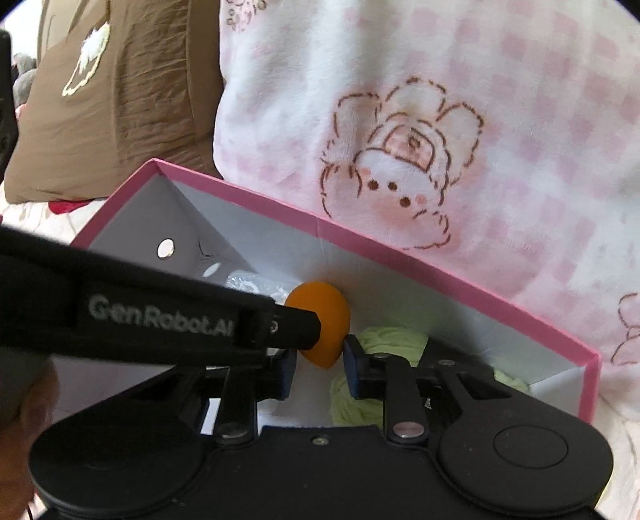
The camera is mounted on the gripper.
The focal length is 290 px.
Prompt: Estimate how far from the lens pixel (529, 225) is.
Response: Somewhere near 5.8 inches.

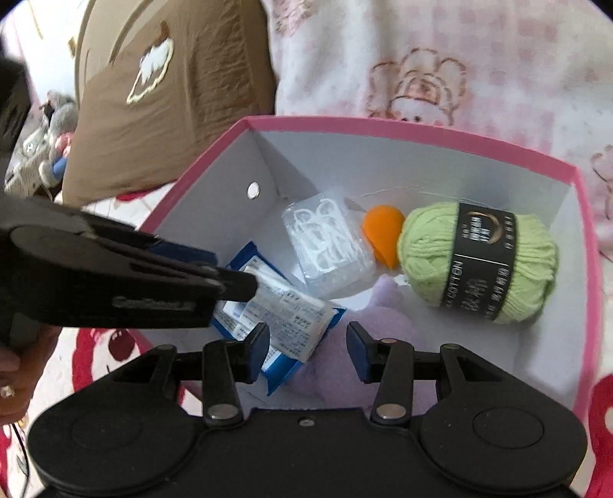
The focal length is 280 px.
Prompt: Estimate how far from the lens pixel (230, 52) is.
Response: Somewhere near 11.1 inches.

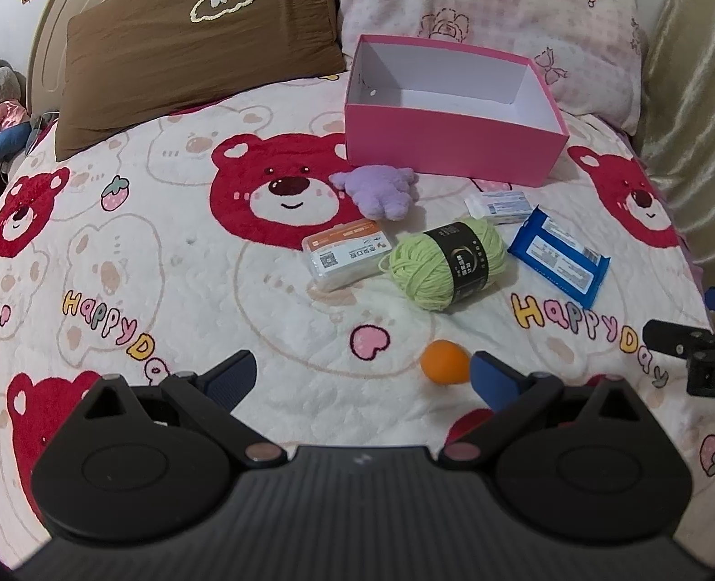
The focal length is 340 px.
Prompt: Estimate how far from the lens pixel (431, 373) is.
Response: Somewhere near 11.6 inches.

